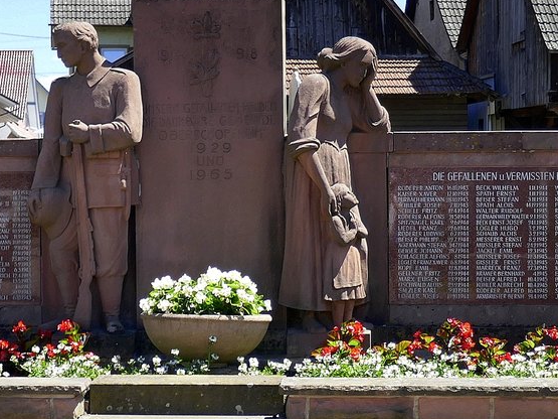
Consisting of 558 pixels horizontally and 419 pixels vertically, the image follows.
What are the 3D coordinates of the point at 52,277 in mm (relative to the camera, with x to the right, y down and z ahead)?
(-1777, 533, 9651)

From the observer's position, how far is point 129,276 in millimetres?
9636

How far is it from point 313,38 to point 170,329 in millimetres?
22781

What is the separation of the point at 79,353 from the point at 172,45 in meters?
2.51

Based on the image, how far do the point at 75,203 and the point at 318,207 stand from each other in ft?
5.99

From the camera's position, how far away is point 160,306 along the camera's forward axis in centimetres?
826

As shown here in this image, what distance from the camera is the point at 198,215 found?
9.48m

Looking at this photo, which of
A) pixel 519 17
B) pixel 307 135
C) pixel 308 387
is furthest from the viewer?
pixel 519 17

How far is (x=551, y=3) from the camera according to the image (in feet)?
87.3

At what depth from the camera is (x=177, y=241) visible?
9.47m

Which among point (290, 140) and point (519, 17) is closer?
point (290, 140)

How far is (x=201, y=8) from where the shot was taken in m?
9.51

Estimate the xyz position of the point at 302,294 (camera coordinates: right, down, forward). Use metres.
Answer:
(0.17, 0.63, 9.14)

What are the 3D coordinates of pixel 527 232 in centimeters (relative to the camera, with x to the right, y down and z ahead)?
(193, 18, 972)

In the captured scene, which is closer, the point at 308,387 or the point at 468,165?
the point at 308,387

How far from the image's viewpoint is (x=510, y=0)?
97.9ft

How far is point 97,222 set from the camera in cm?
929

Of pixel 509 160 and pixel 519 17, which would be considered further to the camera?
pixel 519 17

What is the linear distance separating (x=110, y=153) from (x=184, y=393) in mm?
2174

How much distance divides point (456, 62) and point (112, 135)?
90.1 feet

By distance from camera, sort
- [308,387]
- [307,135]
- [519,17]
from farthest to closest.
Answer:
[519,17] > [307,135] > [308,387]

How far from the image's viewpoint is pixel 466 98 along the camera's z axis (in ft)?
96.4

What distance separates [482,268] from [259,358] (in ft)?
6.30
